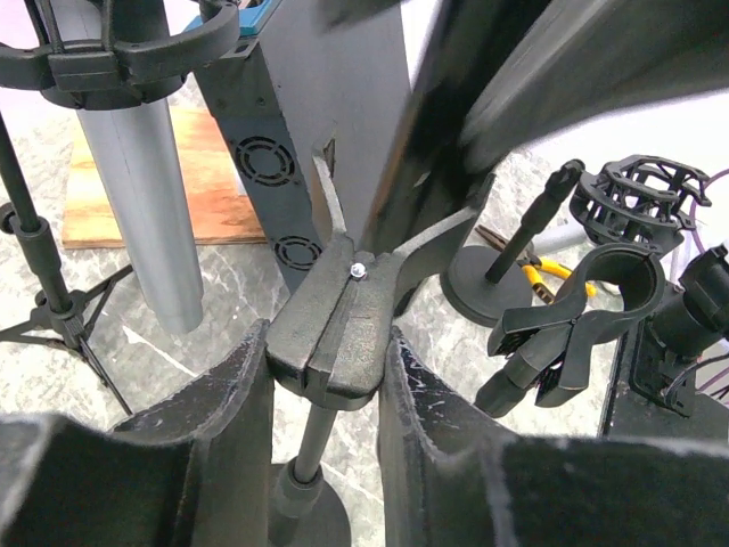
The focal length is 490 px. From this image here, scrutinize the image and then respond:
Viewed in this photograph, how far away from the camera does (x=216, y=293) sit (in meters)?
0.482

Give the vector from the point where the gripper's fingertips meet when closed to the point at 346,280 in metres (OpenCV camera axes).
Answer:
(0.004, -0.016, -0.018)

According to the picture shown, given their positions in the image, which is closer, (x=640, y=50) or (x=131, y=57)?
(x=640, y=50)

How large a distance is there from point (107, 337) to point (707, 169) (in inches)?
31.87

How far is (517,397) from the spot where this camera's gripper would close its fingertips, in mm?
165

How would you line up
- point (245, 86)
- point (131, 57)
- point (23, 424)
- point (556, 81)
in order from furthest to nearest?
point (245, 86)
point (131, 57)
point (556, 81)
point (23, 424)

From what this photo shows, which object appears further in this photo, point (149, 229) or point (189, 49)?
point (149, 229)

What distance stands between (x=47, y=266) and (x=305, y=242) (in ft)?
0.554

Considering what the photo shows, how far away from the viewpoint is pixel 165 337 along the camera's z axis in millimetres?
440

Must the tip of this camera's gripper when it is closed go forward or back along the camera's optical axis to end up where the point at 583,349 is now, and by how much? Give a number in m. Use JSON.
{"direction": "forward", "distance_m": 0.096}

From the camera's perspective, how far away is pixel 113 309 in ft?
1.457

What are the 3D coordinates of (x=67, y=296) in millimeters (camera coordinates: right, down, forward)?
(-216, 17, 352)

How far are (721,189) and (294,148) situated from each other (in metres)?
0.725

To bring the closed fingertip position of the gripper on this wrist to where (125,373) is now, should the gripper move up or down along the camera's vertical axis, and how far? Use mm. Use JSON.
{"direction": "down", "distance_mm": 66}

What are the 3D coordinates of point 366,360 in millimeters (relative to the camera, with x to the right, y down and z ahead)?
(0, 20, 112)

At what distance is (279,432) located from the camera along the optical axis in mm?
70

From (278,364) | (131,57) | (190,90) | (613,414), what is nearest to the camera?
(278,364)

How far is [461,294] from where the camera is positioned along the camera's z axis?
0.544m

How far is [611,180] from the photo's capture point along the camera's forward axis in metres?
0.384

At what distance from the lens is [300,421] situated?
7.8 cm

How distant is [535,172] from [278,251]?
531mm

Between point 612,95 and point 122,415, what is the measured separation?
16.16 inches

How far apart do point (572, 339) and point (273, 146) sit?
194 mm

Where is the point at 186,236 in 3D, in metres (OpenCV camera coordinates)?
(-0.085, -0.018, 0.233)

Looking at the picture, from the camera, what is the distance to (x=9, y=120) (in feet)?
1.743

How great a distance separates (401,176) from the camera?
0.113 m

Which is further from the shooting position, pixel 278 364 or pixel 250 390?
pixel 278 364
